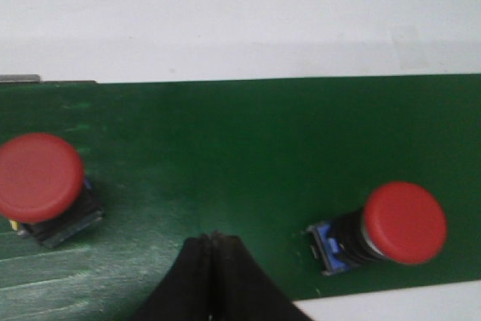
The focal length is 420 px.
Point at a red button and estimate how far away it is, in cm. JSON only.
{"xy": [33, 179], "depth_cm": 17.4}
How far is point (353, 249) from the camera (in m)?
0.219
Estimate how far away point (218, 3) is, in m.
0.383
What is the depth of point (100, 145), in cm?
25.6
